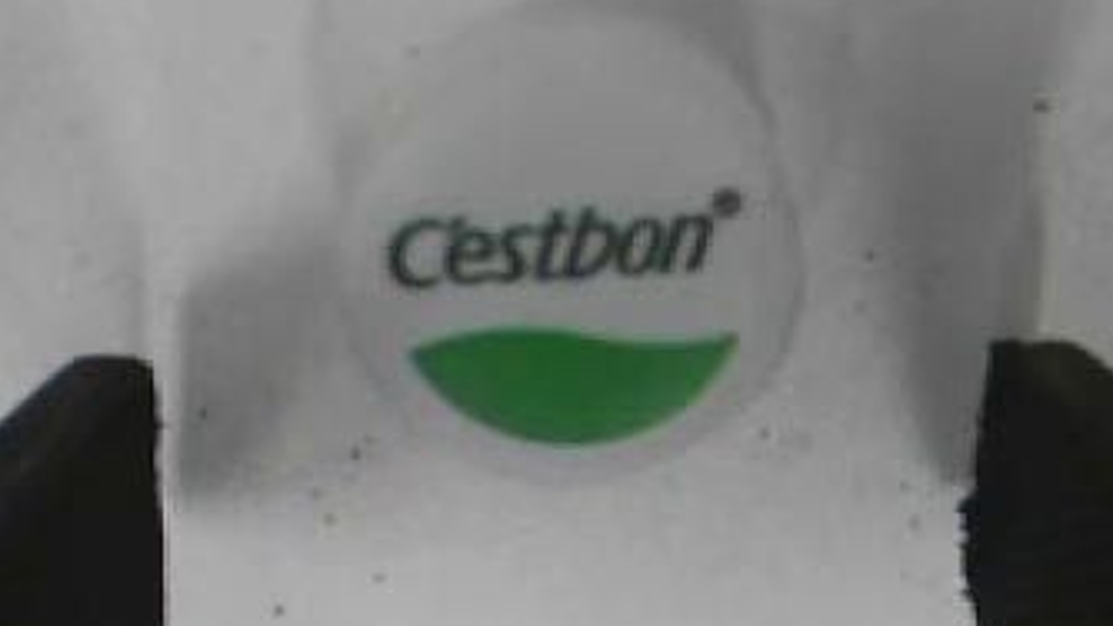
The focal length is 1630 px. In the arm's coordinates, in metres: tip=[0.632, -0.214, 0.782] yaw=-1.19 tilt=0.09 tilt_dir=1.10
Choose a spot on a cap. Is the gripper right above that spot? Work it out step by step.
Cap: at (554, 258)
Spot straight below the gripper: (572, 474)
Gap right in the picture: about -0.001 m
Gap up in the picture: about 0.025 m
Picture right, in the arm's axes = (cos(yaw), sin(yaw)) = (cos(-1.19), sin(-1.19)) = (0.372, -0.928)
Picture up, in the arm's axes = (-sin(yaw), cos(yaw)) = (0.928, 0.372)
Move = gap right * picture right + gap up * picture up = -0.001 * (0.372, -0.928) + 0.025 * (0.928, 0.372) = (0.023, 0.010) m
Target = tip + move = (0.632, -0.214) + (0.023, 0.010) = (0.655, -0.204) m
Length of the move = sqrt(0.023^2 + 0.010^2) = 0.025 m
Lined up (within 0.02 m)? 0.025 >= 0.02, so no
